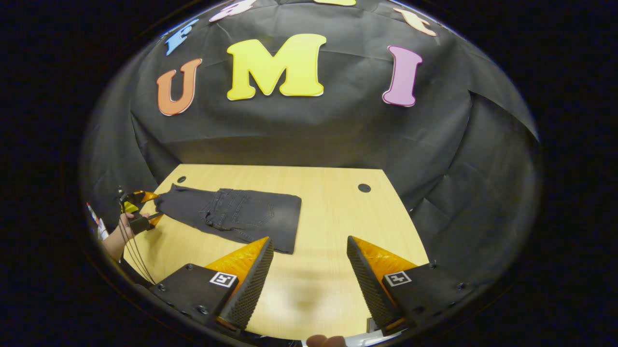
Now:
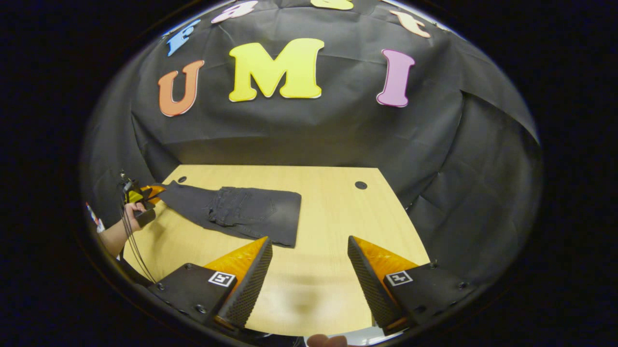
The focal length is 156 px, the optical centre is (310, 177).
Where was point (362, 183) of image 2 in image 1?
[366, 185]
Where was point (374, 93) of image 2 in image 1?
[380, 92]
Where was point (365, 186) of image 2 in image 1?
[368, 188]
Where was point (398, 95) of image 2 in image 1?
[405, 94]
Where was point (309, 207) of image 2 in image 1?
[309, 210]
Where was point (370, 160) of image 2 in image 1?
[374, 161]
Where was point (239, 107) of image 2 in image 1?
[238, 106]
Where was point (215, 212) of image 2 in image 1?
[212, 216]
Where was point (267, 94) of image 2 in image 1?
[266, 92]
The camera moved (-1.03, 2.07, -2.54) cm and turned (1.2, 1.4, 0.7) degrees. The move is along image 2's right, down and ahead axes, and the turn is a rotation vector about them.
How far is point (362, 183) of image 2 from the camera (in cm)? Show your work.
In image 1: (366, 185)
Lens distortion: small
Without the rotation = (366, 185) rotated by (-1.2, -1.4, -0.7) degrees = (362, 188)
Disparity in y = 188 - 183 = 5 px, too small to triangulate
Estimated depth: about 64.2 cm
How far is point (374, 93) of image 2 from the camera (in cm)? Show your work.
In image 1: (380, 92)
Lens distortion: too large to triangulate
Estimated depth: about 47.0 cm
